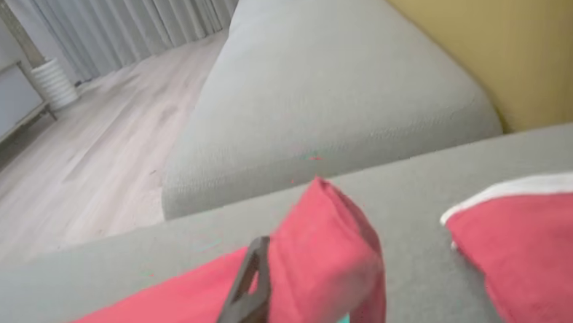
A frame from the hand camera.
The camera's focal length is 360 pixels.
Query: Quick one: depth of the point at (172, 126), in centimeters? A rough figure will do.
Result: It's 181cm away.
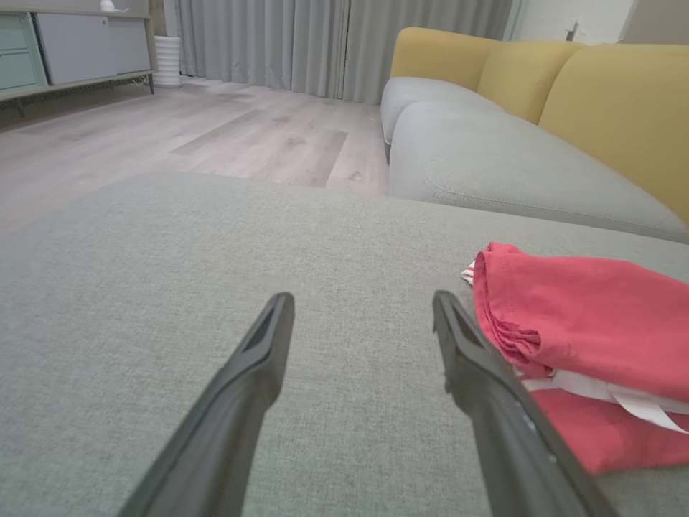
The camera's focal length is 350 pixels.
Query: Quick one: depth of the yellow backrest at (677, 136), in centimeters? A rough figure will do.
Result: It's 75cm away.
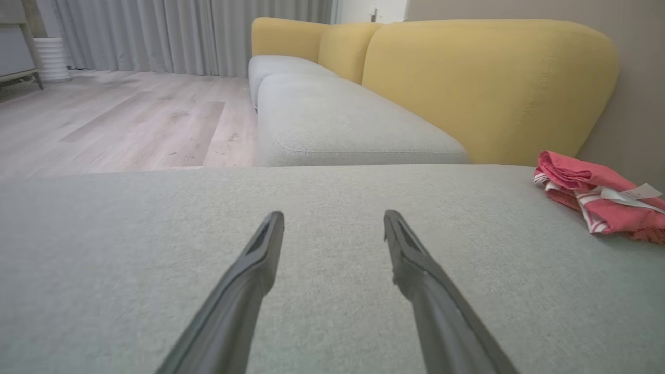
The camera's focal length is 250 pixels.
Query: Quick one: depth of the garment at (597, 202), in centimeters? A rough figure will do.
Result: It's 31cm away.
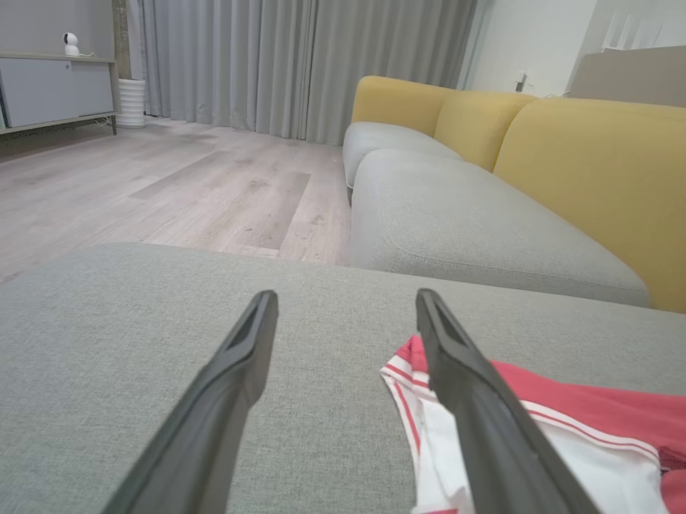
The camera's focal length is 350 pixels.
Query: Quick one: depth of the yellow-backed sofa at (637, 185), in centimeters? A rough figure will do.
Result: It's 79cm away.
